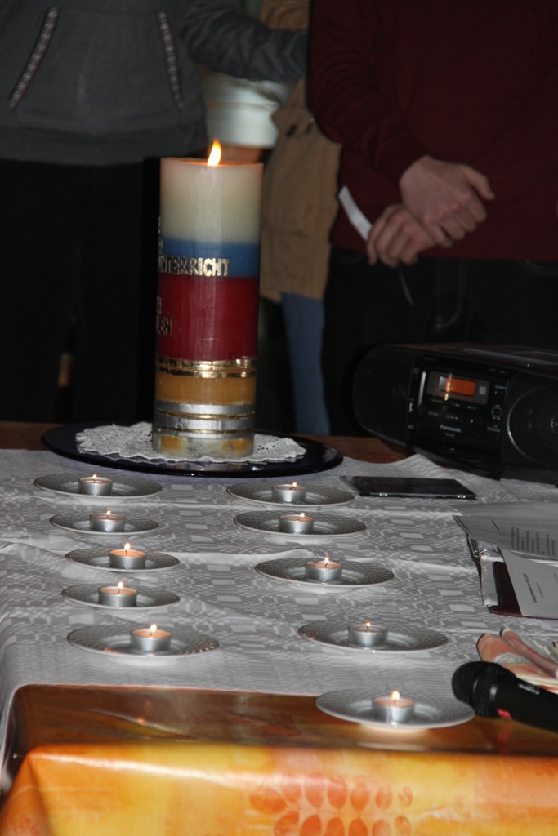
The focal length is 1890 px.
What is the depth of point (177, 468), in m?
2.09
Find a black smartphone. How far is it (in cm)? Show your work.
Location: (409, 487)
Opposite edges: (345, 479), (476, 495)
Size in the image = √((476 - 345)² + (495 - 479)²) = 132 px
Actual size ≈ 14.6 cm
Depth = focal length × actual size / size in the image = 1890 × 14.6 / 132 = 209.0 cm
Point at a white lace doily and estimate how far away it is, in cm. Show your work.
Location: (144, 449)
Opposite edges: (75, 439), (305, 452)
Size in the image = √((305 - 75)² + (452 - 439)²) = 230 px
Actual size ≈ 27.0 cm
Depth = focal length × actual size / size in the image = 1890 × 27.0 / 230 = 221.9 cm
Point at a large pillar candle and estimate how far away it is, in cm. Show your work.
Location: (206, 307)
Opposite edges: (203, 455), (211, 157)
Size in the image = √((211 - 203)² + (455 - 157)²) = 298 px
Actual size ≈ 33.7 cm
Depth = focal length × actual size / size in the image = 1890 × 33.7 / 298 = 213.7 cm
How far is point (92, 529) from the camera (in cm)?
182.6
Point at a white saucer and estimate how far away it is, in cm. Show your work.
Location: (417, 722)
Opposite edges: (315, 703), (473, 717)
Size in the image = √((473 - 315)² + (717 - 703)²) = 159 px
Actual size ≈ 12.3 cm
Depth = focal length × actual size / size in the image = 1890 × 12.3 / 159 = 146.2 cm
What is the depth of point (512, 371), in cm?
227.0
